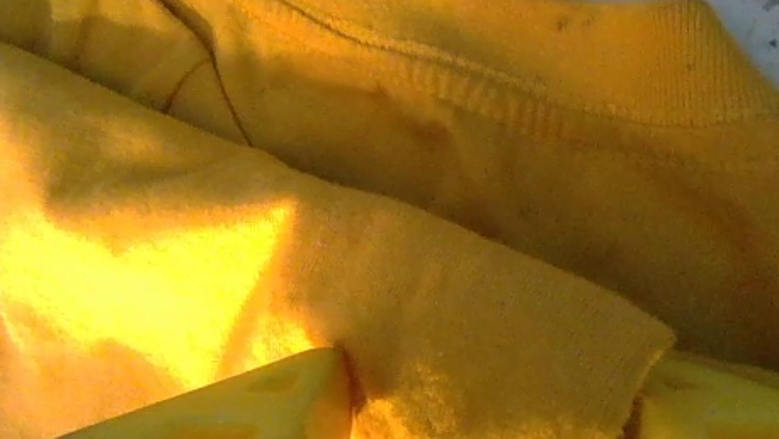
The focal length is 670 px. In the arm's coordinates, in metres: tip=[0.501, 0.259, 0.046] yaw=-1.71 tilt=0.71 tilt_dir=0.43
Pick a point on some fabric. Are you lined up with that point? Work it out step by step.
Fabric: at (487, 186)
Going straight down, the gripper lands at: (475, 381)
Error right in the picture ≈ -0.007 m
Error up in the picture ≈ 0.028 m
Picture right, in the arm's axes = (cos(yaw), sin(yaw)) = (cos(-1.71), sin(-1.71)) = (-0.139, -0.990)
Picture up, in the arm's axes = (-sin(yaw), cos(yaw)) = (0.990, -0.139)
Move = error right × picture right + error up × picture up = -0.007 × (-0.139, -0.990) + 0.028 × (0.990, -0.139) = (0.029, 0.003) m
Goal = tip + move = (0.501, 0.259) + (0.029, 0.003) = (0.530, 0.262) m
Length of the move = √(0.029² + 0.003²) = 0.029 m
Lined up (within 0.02 m)? 0.029 ≥ 0.02, so no
